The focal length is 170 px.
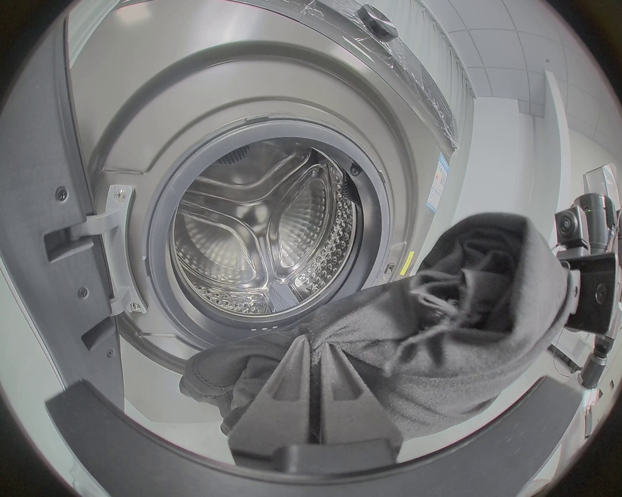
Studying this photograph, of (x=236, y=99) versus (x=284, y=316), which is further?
(x=284, y=316)

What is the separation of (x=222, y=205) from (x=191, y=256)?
161 mm

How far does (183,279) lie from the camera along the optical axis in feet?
0.624

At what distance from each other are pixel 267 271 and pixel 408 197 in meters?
0.440

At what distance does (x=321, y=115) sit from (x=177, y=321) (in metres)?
0.275

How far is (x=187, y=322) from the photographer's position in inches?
6.26

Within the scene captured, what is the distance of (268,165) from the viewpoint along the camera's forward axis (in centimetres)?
40.2

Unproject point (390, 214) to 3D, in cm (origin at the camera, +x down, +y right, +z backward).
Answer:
(-5.3, 12.8, -24.9)

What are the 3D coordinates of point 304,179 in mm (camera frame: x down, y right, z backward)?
(-197, -18, -462)

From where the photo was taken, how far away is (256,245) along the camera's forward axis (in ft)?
1.545

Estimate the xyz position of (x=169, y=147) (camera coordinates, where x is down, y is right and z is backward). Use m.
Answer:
(-0.081, -0.114, -0.097)

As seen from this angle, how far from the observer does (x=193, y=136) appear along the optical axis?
102mm

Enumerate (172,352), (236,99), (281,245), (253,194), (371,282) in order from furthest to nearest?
1. (281,245)
2. (253,194)
3. (371,282)
4. (172,352)
5. (236,99)

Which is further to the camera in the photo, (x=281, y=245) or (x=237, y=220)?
(x=281, y=245)

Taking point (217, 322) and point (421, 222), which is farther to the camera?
point (421, 222)

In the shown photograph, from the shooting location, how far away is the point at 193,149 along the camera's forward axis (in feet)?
0.343

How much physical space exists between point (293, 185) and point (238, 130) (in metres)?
0.346

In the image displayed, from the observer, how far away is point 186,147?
0.102m

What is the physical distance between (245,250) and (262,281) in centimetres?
12.3

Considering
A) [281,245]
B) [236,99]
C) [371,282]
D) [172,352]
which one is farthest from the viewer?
[281,245]

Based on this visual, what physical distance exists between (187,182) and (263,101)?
3.77 inches

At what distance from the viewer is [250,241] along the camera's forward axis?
1.503 ft

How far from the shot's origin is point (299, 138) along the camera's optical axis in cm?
14.3
